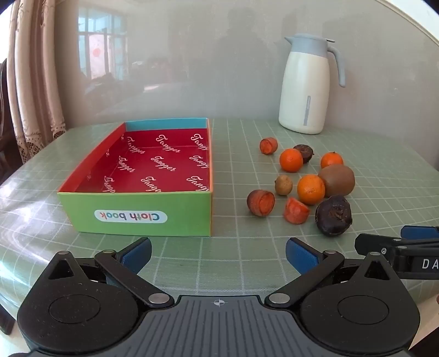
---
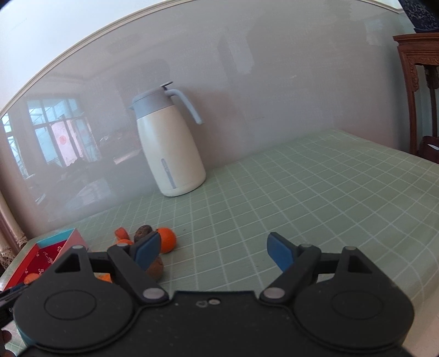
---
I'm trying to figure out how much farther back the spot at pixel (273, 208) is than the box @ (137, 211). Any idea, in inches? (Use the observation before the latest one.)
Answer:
Around 2.7 inches deeper.
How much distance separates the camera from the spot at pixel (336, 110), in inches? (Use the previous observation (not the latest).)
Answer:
That's 21.1 inches.
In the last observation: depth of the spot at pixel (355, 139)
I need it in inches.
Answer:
17.9 inches or so.
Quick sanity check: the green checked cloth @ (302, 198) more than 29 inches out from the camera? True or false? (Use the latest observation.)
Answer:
false
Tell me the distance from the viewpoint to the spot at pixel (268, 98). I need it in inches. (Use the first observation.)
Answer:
About 21.3 inches.
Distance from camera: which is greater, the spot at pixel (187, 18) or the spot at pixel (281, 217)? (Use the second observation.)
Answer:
The spot at pixel (187, 18) is the more distant one.
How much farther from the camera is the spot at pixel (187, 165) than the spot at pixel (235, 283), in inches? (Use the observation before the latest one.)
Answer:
by 6.4 inches
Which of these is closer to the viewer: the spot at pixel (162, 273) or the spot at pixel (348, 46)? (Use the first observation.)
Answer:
It looks like the spot at pixel (162, 273) is nearer.
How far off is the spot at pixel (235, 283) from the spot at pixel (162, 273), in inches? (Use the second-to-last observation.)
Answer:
About 2.5 inches, straight-line.
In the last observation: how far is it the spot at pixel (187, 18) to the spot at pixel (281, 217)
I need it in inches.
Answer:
I get 22.5 inches.
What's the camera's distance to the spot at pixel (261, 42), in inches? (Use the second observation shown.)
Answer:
Somewhere near 18.7 inches.
